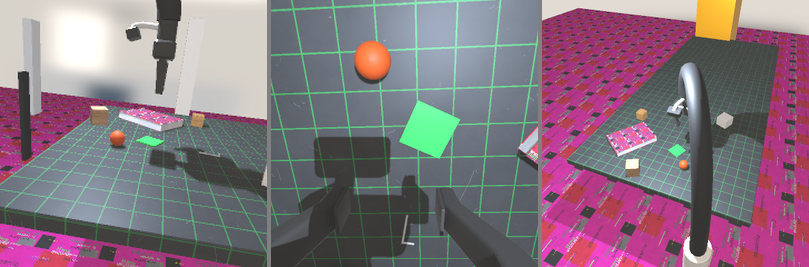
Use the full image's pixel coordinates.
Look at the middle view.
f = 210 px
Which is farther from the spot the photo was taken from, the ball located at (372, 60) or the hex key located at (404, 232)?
The hex key
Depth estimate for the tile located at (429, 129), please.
269 mm
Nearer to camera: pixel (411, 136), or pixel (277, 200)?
Pixel (411, 136)
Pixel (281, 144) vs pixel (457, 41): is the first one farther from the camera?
Yep
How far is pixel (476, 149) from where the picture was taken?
277 mm
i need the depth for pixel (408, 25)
243 mm
